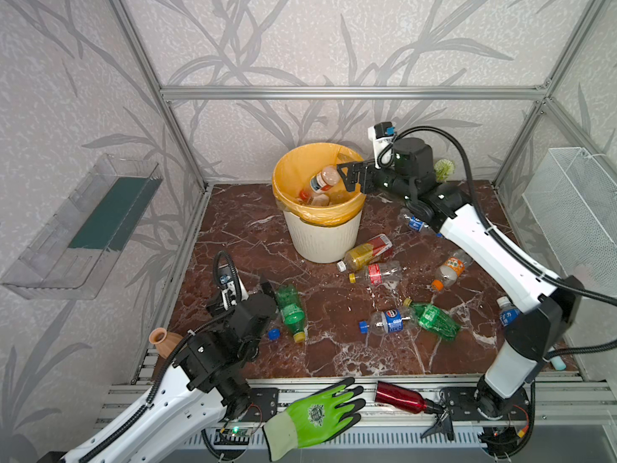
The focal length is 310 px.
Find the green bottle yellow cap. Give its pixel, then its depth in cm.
(288, 295), 87.6 cm
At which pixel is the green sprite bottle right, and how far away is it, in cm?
(436, 320), 88.0 cm
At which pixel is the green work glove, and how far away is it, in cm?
(329, 410), 73.0 cm
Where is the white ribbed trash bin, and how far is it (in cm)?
(315, 243), 90.3 cm
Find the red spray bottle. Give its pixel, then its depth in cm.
(403, 399), 72.0 cm
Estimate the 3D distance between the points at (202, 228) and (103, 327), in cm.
41.8
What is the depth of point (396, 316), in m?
0.834
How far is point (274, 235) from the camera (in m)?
1.074
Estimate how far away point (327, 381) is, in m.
0.803
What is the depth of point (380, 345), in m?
0.843
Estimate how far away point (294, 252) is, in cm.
103.0
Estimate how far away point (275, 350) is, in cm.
83.6
